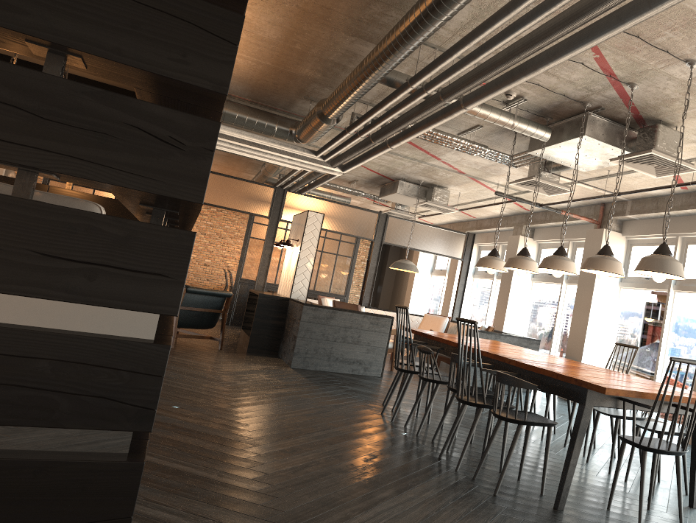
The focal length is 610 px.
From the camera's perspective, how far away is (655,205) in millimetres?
7721

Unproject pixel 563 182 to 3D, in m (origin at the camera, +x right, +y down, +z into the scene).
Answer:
(2.93, -1.13, 8.22)

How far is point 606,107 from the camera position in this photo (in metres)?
5.12

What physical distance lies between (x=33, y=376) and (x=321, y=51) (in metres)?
4.21

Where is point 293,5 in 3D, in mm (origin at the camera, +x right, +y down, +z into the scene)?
(-375, -1904, 4970)

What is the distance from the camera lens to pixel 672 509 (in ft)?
12.0

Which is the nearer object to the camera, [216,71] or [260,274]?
[216,71]

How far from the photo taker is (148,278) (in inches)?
91.2

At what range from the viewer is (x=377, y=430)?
5.18 meters

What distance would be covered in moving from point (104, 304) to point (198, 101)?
2.63ft

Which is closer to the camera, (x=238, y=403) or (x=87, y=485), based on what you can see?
(x=87, y=485)

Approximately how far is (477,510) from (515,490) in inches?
22.2

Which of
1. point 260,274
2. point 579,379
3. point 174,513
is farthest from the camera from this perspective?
point 260,274

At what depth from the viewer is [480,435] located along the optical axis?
5.41m

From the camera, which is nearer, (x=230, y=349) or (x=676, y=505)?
(x=676, y=505)

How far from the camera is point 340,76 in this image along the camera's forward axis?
6290mm

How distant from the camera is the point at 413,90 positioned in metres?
5.36

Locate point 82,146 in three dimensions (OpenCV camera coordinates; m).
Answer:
(-0.78, -0.36, 2.28)

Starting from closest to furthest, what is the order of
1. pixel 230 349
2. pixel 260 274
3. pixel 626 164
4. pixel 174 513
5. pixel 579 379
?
1. pixel 174 513
2. pixel 579 379
3. pixel 626 164
4. pixel 230 349
5. pixel 260 274

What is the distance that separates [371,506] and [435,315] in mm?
8438

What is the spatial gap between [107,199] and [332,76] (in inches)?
102

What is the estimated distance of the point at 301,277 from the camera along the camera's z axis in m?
9.49

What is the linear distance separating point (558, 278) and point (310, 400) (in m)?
6.07
